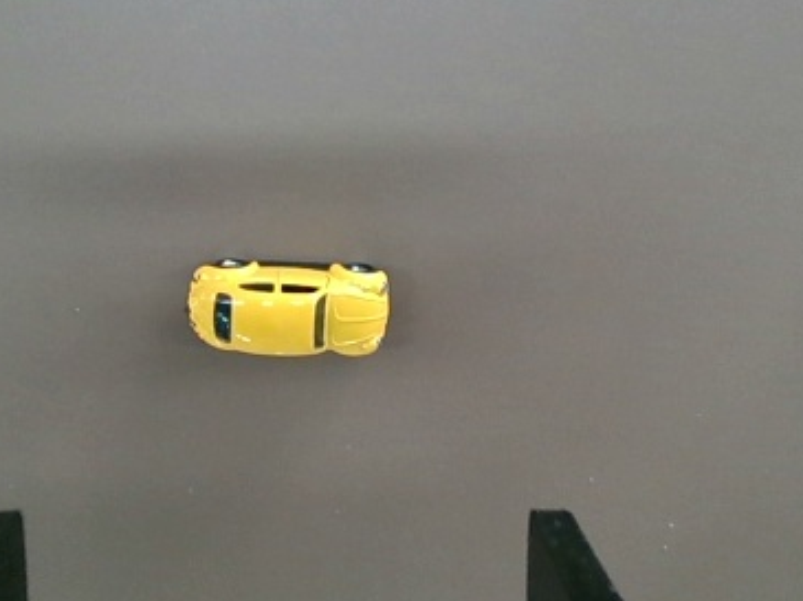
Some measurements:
the yellow beetle car left/right of gripper = left
fingers to the yellow beetle car forward along the tool axis (inches) = 10.0
